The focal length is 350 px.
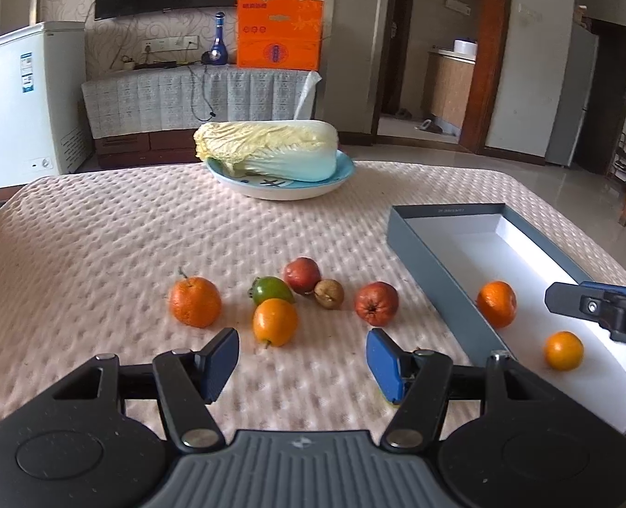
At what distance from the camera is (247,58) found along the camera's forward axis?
1.476 metres

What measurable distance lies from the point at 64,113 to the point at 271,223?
165.9cm

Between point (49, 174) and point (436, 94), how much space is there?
3317 mm

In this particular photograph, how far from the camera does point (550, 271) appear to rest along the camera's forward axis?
0.321 m

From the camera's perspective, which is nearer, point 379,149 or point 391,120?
point 379,149

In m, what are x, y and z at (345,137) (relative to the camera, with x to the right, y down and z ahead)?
(0.216, -0.764, 2.173)

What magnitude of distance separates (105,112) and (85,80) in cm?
39.9

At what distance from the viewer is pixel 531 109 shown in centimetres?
232.4

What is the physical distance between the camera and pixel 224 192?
43.2 cm

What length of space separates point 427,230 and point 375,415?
23.1cm

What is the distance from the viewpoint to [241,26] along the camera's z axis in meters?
1.354

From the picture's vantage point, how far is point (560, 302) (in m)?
0.168

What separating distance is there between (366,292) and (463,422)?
12.0cm

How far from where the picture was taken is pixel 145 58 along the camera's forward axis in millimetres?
1637

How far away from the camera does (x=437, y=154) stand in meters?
2.377

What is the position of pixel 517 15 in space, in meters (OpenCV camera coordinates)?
(1.575, -1.810, 1.809)

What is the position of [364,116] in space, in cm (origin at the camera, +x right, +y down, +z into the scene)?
(34.0, -90.4, 213.8)

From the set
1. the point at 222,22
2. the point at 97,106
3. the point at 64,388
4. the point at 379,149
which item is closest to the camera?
the point at 64,388

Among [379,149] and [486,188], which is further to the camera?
[379,149]

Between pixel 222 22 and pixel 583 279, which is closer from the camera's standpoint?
pixel 583 279

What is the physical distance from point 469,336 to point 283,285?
0.488 ft

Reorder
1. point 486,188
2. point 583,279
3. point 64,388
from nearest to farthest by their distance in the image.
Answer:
point 64,388 → point 583,279 → point 486,188

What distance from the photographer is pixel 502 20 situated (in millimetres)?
1816
